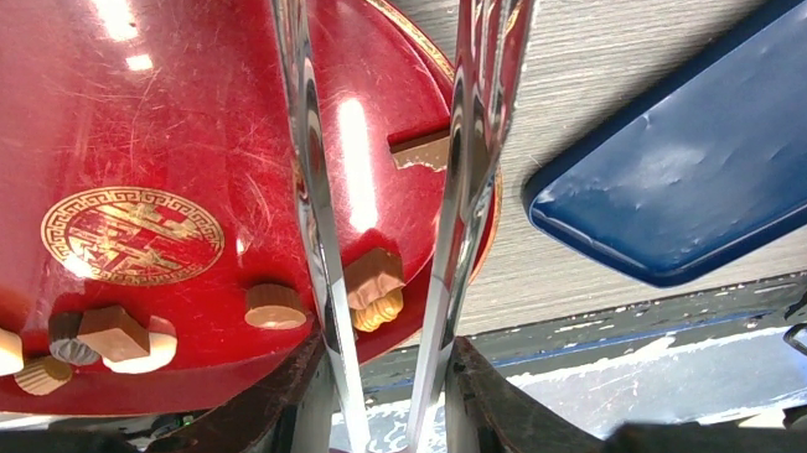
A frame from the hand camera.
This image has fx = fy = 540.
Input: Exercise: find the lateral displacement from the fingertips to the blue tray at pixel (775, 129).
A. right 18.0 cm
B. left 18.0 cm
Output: A
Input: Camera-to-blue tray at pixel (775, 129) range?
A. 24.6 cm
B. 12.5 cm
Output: A
